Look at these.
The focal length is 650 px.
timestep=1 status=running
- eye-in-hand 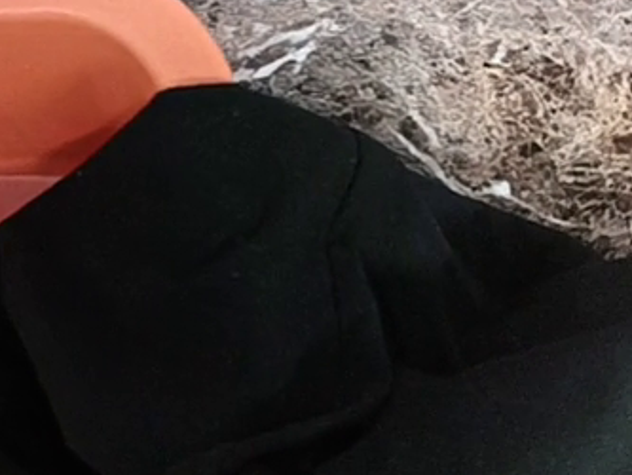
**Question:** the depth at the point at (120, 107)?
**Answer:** roughly 6.3 inches

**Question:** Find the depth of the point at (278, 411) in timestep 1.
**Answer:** roughly 4.9 inches

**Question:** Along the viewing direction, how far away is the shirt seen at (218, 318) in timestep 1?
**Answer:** roughly 5.2 inches

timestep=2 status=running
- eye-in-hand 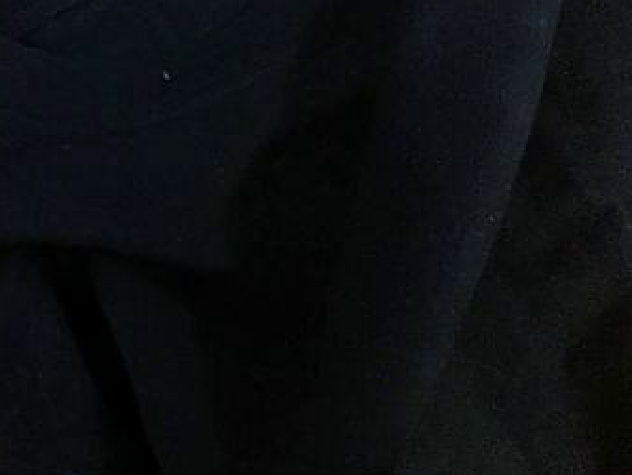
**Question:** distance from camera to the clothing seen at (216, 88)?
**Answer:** roughly 7.3 inches

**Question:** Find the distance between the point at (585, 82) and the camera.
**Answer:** roughly 8.1 inches

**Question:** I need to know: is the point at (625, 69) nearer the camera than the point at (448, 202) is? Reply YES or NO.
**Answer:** NO

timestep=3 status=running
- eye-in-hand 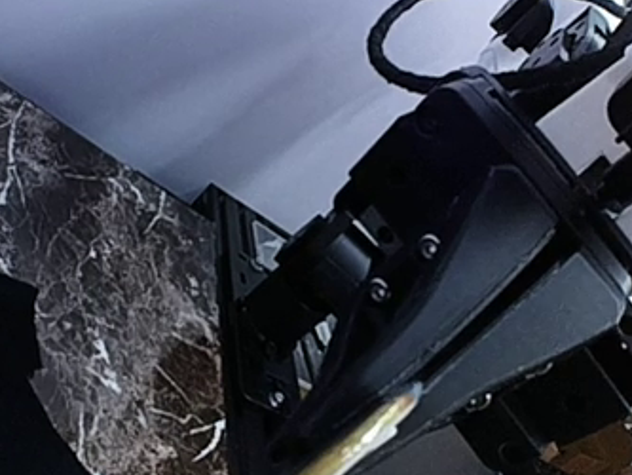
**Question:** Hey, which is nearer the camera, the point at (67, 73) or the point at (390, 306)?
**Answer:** the point at (390, 306)

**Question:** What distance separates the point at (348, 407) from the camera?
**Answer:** roughly 4.5 inches

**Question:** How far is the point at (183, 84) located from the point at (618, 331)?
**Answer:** roughly 22.8 inches

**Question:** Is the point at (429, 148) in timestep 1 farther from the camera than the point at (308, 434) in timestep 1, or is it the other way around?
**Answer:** the point at (429, 148) in timestep 1

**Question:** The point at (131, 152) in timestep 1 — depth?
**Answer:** roughly 5.4 inches

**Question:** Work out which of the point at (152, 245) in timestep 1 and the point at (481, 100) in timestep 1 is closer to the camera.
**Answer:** the point at (152, 245) in timestep 1

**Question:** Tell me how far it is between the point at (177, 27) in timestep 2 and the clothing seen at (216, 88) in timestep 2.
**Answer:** roughly 1.1 inches

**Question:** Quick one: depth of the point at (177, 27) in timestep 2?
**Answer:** roughly 7.6 inches

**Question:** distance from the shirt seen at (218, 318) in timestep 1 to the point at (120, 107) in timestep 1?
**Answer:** roughly 2.6 inches

